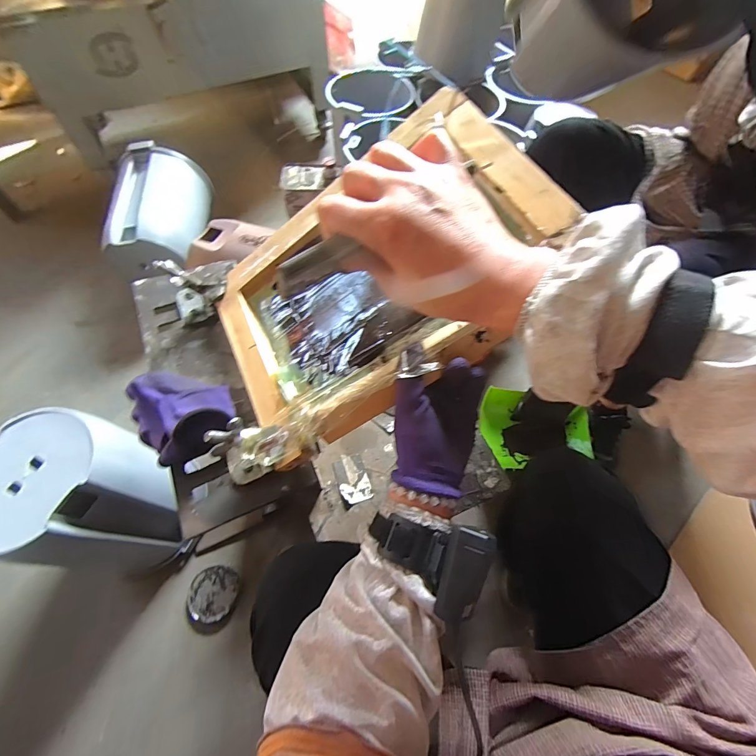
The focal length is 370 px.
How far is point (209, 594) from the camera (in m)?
0.757
